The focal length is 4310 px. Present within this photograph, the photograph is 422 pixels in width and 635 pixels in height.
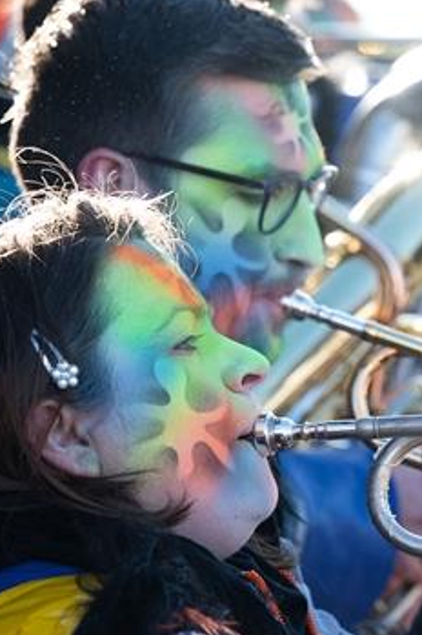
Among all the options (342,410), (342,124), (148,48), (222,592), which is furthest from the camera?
(342,124)

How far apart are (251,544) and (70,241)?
0.48 m

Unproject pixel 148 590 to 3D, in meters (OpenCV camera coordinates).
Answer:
(-0.05, 0.22, 3.52)

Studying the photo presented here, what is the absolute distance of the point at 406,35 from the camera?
10.1 meters

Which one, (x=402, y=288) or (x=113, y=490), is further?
(x=402, y=288)

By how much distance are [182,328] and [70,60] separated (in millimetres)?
1415

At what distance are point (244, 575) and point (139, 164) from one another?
1296 mm

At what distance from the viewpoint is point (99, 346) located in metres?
3.85

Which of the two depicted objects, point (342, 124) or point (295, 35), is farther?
point (342, 124)

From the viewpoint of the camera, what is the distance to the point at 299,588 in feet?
14.0

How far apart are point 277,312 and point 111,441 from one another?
172 centimetres

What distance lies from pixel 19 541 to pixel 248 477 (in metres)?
0.33

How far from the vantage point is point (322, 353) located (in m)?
7.21

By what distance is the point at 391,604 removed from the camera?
683 centimetres

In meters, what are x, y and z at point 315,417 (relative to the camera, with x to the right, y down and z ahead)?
(0.17, 0.17, 7.21)

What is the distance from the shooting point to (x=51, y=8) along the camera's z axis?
5936 millimetres

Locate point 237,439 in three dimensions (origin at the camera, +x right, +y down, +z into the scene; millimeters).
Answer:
(24, 112, 3968)

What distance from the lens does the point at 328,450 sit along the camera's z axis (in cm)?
686

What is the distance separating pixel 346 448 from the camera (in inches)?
273

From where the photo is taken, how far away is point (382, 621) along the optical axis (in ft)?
21.5

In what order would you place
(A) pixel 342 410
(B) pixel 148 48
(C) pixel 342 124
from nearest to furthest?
(B) pixel 148 48 < (A) pixel 342 410 < (C) pixel 342 124

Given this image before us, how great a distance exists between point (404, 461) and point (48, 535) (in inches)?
63.1
